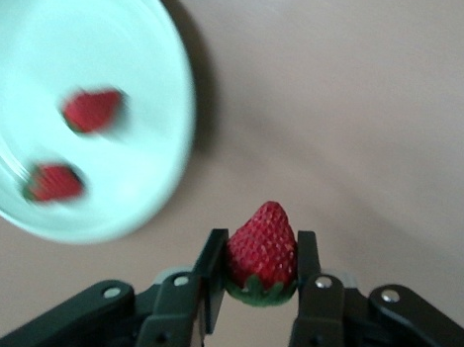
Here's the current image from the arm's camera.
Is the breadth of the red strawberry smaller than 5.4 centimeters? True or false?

True.

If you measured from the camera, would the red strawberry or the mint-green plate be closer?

The red strawberry.

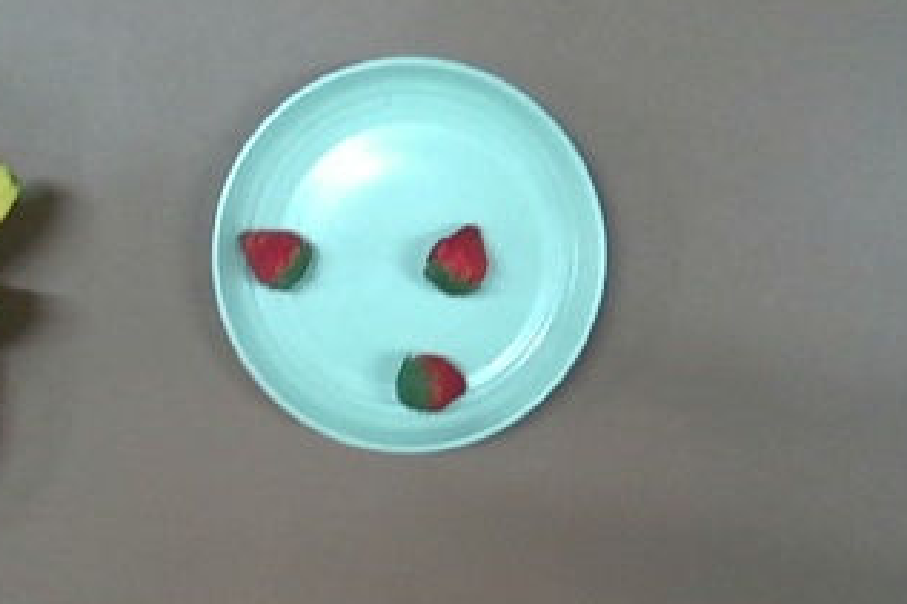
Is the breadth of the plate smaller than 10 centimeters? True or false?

False.

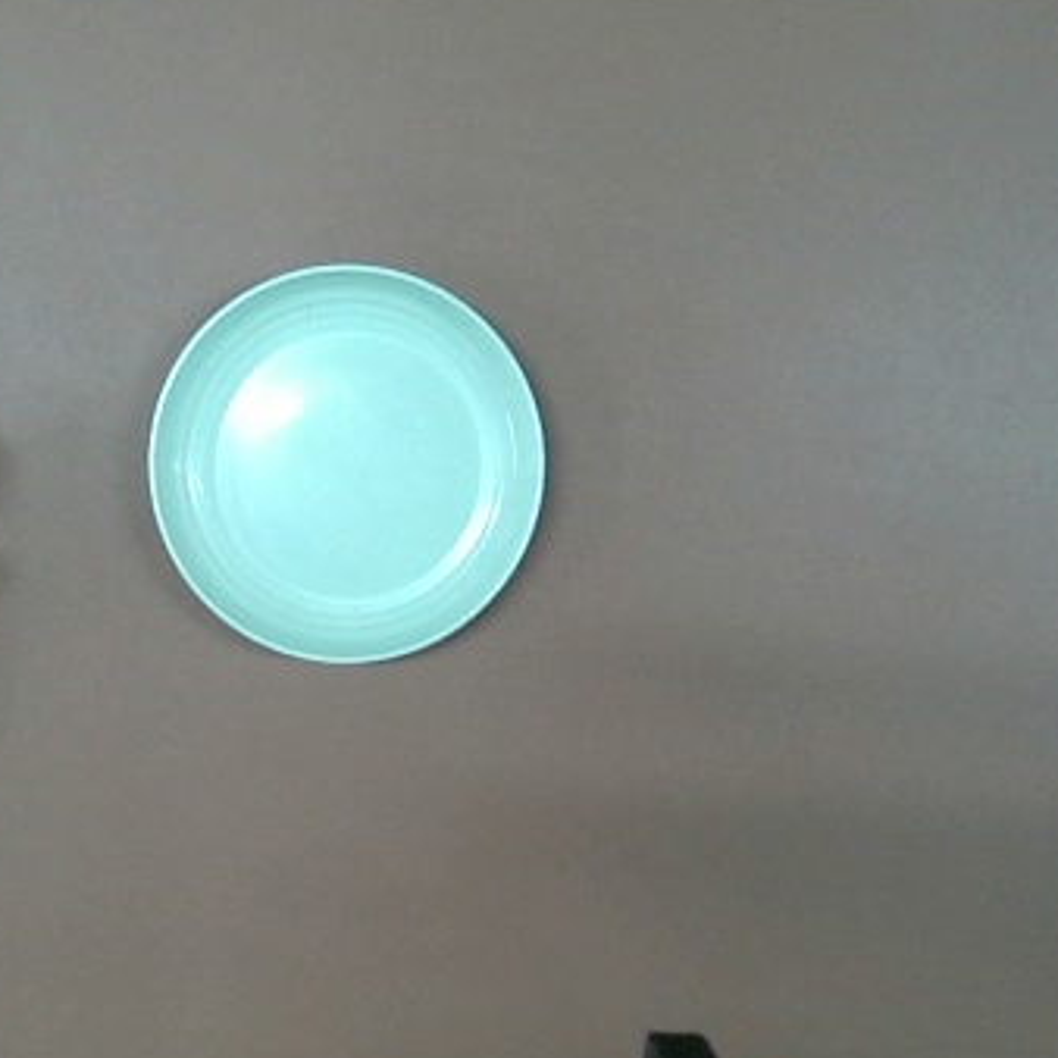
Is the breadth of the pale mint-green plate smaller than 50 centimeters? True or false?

True.

